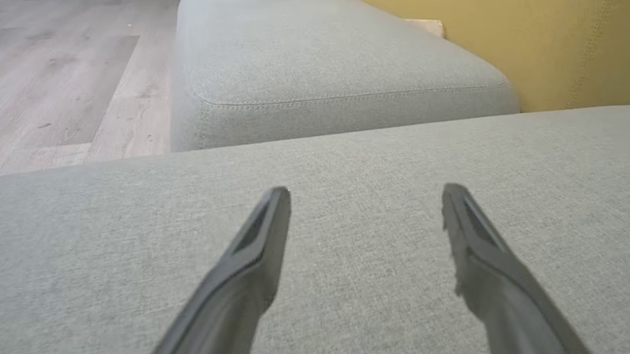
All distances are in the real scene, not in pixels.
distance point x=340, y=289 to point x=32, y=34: 2558 mm
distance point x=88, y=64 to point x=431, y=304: 1900 mm
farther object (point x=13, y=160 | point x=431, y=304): point x=13, y=160
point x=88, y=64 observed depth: 1703 mm
